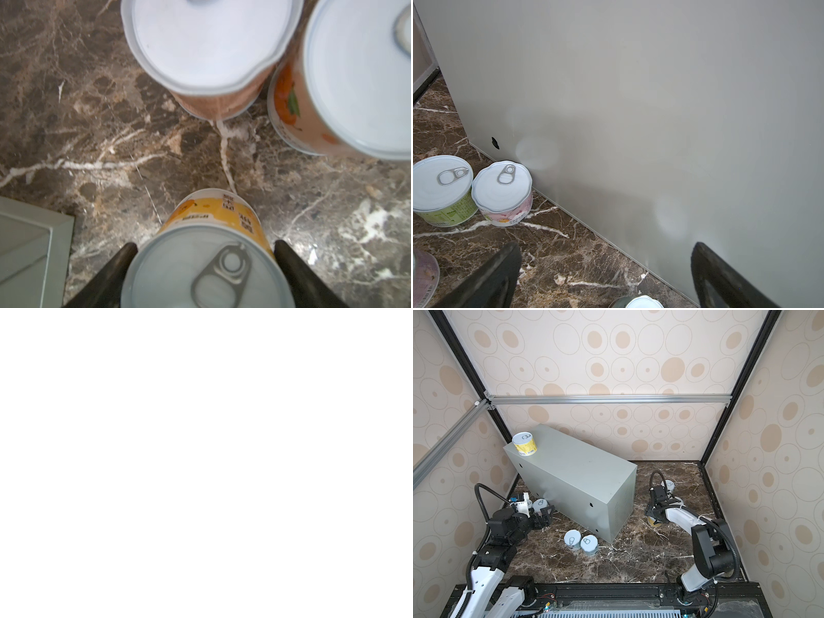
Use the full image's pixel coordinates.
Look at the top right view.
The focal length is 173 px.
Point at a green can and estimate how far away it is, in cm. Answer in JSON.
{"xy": [435, 186], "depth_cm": 21.9}
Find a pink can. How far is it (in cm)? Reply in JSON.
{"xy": [502, 191], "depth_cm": 24.1}
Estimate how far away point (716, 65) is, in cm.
9.1
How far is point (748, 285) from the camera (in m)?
0.065
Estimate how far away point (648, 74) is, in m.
0.109
